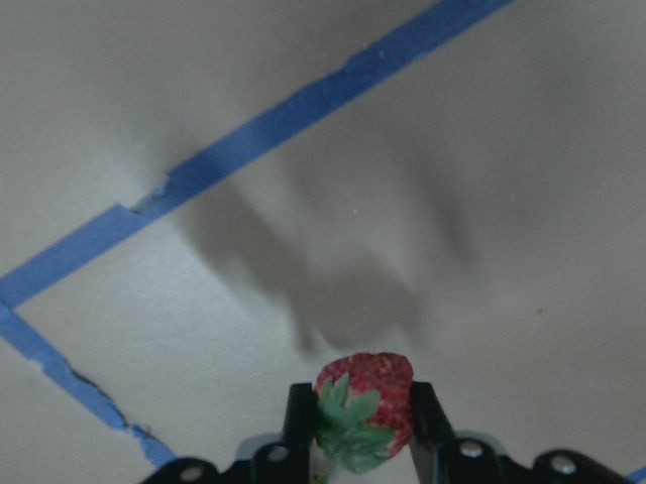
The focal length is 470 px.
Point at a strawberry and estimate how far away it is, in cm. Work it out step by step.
Position in the image: (361, 388)
Edge pixels: (318, 413), (411, 413)
Size in the image = 411 − 318 = 93 px
Actual size ≈ 2.7 cm
Depth = focal length × actual size / size in the image = 470 × 2.7 / 93 = 13.6 cm
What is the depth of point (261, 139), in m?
0.13
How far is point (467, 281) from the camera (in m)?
0.16
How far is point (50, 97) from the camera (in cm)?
11.8
